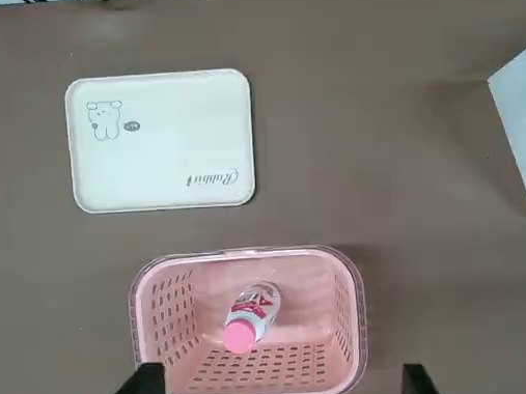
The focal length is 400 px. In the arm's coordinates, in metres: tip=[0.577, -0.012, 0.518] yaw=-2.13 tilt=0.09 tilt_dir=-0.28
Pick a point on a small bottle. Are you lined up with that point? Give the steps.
Small bottle: pixel (254, 311)
Going straight down, the gripper lands at: (315, 255)
Gap right in the image ≈ -0.074 m
Gap up in the image ≈ -0.057 m
Image right, in the arm's axes = (cos(yaw), sin(yaw)) = (cos(-2.13), sin(-2.13)) = (-0.531, -0.848)
Image up, in the arm's axes = (-sin(yaw), cos(yaw)) = (0.848, -0.531)
Move = gap right × image right + gap up × image up = -0.074 × (-0.531, -0.848) + (-0.057) × (0.848, -0.531) = (-0.009, 0.093) m
Target = tip + move = (0.577, -0.012) + (-0.009, 0.093) = (0.568, 0.081) m
Length of the move = √((-0.009)² + 0.093²) = 0.093 m
Lined up (within 0.02 m)? 0.093 ≥ 0.02, so no
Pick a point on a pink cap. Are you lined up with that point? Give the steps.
Pink cap: pixel (240, 332)
Going straight down, the gripper lands at: (315, 255)
Gap right in the image ≈ -0.084 m
Gap up in the image ≈ -0.073 m
Image right, in the arm's axes = (cos(yaw), sin(yaw)) = (cos(-2.13), sin(-2.13)) = (-0.531, -0.848)
Image up, in the arm's axes = (-sin(yaw), cos(yaw)) = (0.848, -0.531)
Move = gap right × image right + gap up × image up = -0.084 × (-0.531, -0.848) + (-0.073) × (0.848, -0.531) = (-0.017, 0.110) m
Target = tip + move = (0.577, -0.012) + (-0.017, 0.110) = (0.560, 0.098) m
Length of the move = √((-0.017)² + 0.110²) = 0.111 m
Lined up (within 0.02 m)? 0.111 ≥ 0.02, so no
